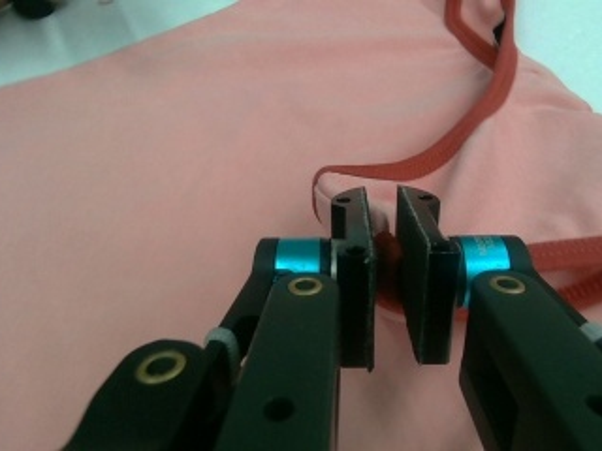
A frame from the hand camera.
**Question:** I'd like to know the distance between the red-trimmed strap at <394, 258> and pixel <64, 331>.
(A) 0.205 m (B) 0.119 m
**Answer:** B

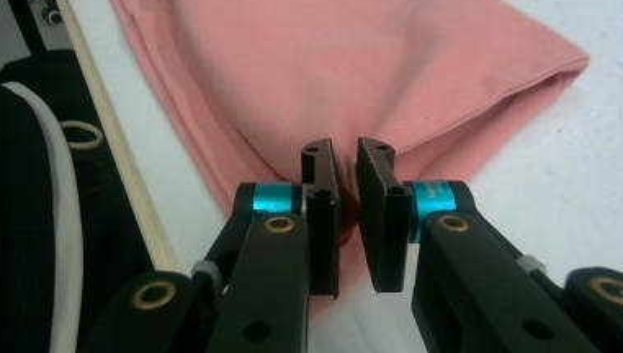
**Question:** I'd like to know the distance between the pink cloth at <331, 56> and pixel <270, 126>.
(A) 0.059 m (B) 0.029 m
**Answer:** A

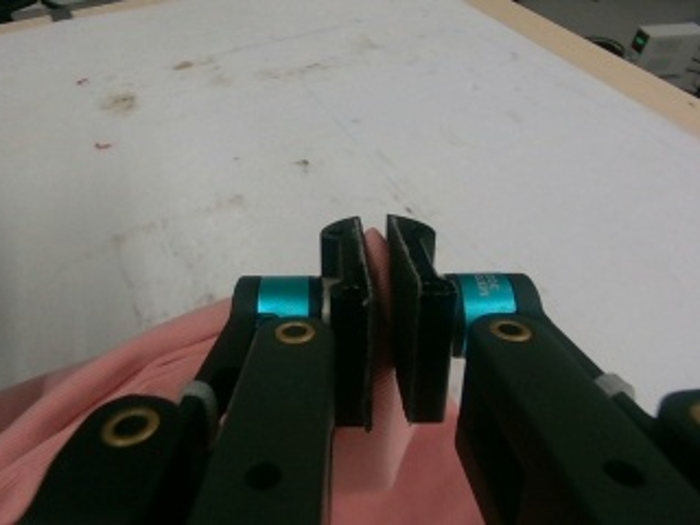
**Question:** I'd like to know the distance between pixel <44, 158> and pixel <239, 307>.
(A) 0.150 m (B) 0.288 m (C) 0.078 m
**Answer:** B

